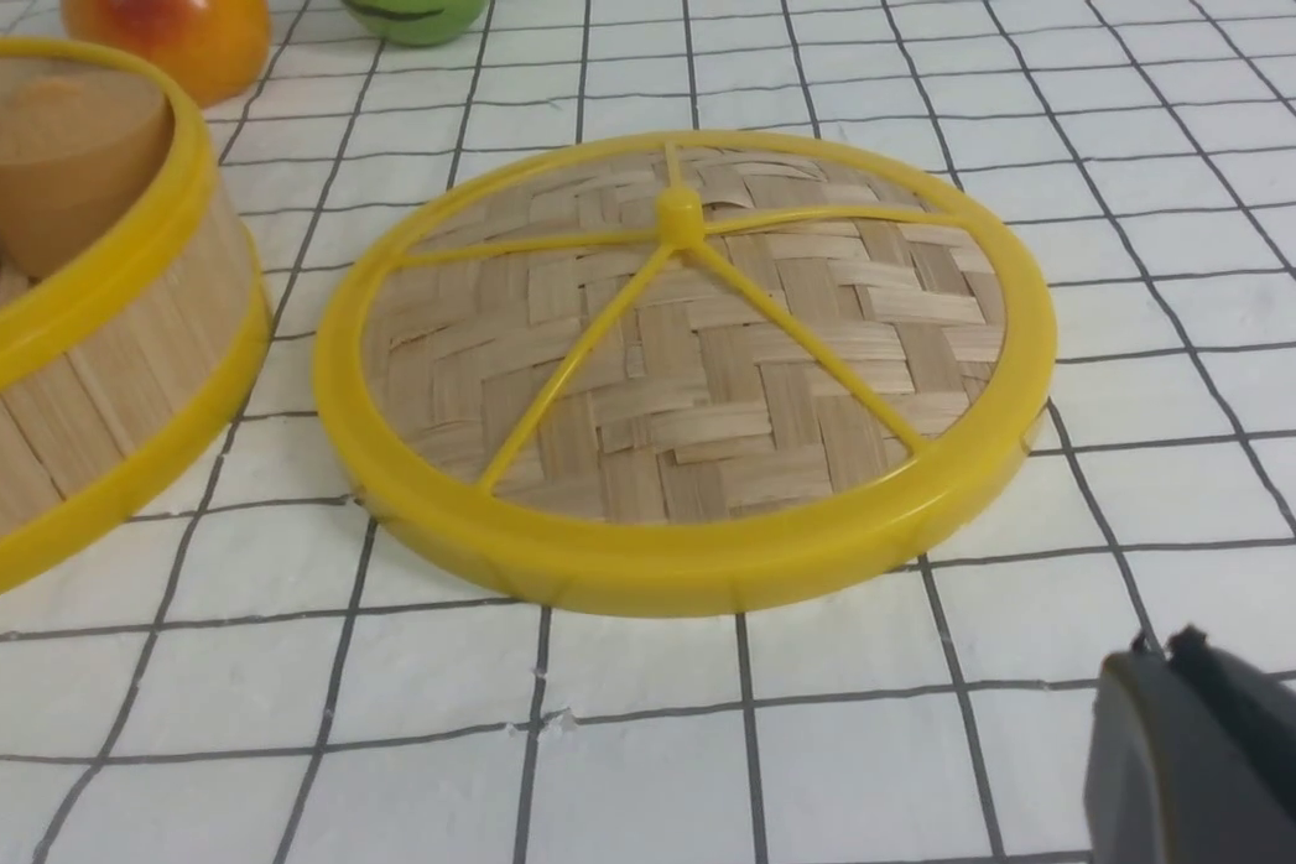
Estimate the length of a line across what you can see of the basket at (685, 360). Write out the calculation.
True span ≈ 20.8 cm
Opposite edges: (316, 374), (1050, 374)
Span in the image = 1050 - 316 = 734 px
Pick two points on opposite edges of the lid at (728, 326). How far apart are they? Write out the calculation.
True span ≈ 18.6 cm
Opposite edges: (369, 387), (996, 282)
Span in the image = sqrt((996 - 369)^2 + (387 - 282)^2) = 636 px
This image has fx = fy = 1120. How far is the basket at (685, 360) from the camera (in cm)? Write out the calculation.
Depth = focal length * true span / span in the image = 1120 * 20.8 / 734 = 31.7 cm
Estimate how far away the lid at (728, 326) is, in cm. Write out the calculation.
Depth = focal length * true span / span in the image = 1120 * 18.6 / 636 = 32.8 cm
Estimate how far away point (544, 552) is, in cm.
27.2
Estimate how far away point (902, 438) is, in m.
0.29
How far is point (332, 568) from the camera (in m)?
0.29
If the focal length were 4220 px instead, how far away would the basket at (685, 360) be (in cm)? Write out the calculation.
Depth = focal length * true span / span in the image = 4220 * 20.8 / 734 = 119.6 cm
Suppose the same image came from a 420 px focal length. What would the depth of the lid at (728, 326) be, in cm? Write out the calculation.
Depth = focal length * true span / span in the image = 420 * 18.6 / 636 = 12.3 cm
